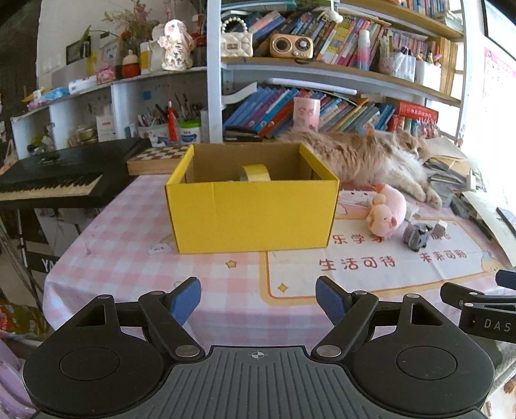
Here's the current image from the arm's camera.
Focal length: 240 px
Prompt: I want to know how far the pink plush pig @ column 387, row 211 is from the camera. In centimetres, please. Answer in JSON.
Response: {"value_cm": 37.2}

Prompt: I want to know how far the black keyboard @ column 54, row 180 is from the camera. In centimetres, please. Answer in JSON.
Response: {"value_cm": 58.4}

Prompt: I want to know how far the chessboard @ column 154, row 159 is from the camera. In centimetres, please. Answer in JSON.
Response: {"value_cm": 61.0}

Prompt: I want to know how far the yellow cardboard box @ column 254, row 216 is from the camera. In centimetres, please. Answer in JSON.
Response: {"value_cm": 32.7}

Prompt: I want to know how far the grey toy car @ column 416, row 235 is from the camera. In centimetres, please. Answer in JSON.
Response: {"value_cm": 35.2}

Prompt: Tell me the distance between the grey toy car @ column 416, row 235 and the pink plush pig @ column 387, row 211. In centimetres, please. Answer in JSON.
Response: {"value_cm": 6.8}

